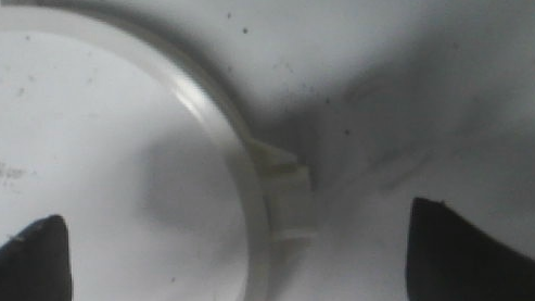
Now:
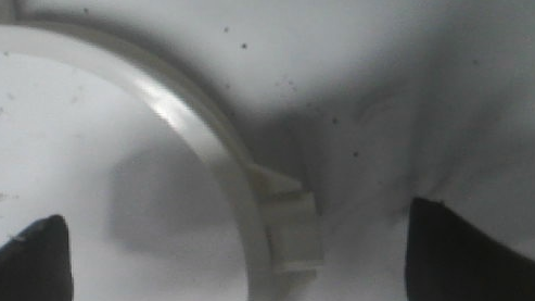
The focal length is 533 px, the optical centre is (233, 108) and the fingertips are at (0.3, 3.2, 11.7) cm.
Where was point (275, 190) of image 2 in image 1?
[272, 163]
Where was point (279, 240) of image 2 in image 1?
[276, 209]
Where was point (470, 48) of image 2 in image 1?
[455, 37]
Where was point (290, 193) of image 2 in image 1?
[286, 166]
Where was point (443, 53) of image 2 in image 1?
[431, 42]
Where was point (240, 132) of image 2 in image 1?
[241, 110]
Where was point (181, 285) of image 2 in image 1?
[187, 257]
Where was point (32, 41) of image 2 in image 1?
[54, 22]
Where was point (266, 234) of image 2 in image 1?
[265, 204]
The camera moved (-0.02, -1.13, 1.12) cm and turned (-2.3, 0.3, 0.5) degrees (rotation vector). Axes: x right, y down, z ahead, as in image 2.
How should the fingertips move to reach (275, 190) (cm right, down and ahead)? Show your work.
Same point in image 1: (272, 163)
Lens distortion: small
Without the rotation = (272, 163) rotated by (2.3, -0.3, -0.5) degrees = (269, 141)
Disparity in y = 141 - 190 = -49 px
Pixels from centre = 141 - 108 = 33 px
Depth = (focal length * move down - pixels from centre * move ahead) / disparity = (533 * (-1.13) - 33 * 1.12) / (-49) = (-602.29 - 36.96) / (-49) = -639.25 / (-49) = 13.0 cm
Right of the camera = (x - centre x) * depth / focal length = (275 - 233) * 13.0 / 533 = 1.0 cm
Down from the camera = (y - centre y) * depth / focal length = (190 - 108) * 13.0 / 533 = 2.0 cm
Offset = (right, down, depth) - fingertips = (1.0, 2.0, 13.0) - (0.3, 3.2, 11.7) = (0.7, -1.2, 1.3) cm
Between the fingers? no
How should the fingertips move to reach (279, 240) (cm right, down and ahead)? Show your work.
Same point in image 1: (276, 209)
Lens distortion: small
Without the rotation = (276, 209) rotated by (2.3, -0.3, -0.5) degrees = (274, 187)
Disparity in y = 187 - 240 = -53 px
Pixels from centre = 187 - 108 = 79 px
Depth = (focal length * move down - pixels from centre * move ahead) / disparity = (533 * (-1.13) - 79 * 1.12) / (-53) = (-602.29 - 88.48) / (-53) = -690.77 / (-53) = 13.0 cm
Right of the camera = (x - centre x) * depth / focal length = (279 - 233) * 13.0 / 533 = 1.1 cm
Down from the camera = (y - centre y) * depth / focal length = (240 - 108) * 13.0 / 533 = 3.2 cm
Offset = (right, down, depth) - fingertips = (1.1, 3.2, 13.0) - (0.3, 3.2, 11.7) = (0.8, 0.0, 1.3) cm
Between the fingers? maybe
